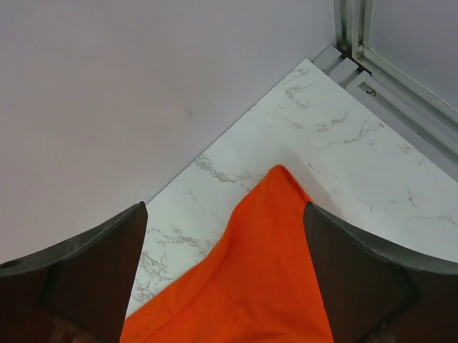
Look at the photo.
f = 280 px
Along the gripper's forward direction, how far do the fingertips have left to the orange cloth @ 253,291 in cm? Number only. 2.2
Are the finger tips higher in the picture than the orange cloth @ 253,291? yes
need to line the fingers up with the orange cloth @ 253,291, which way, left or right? right
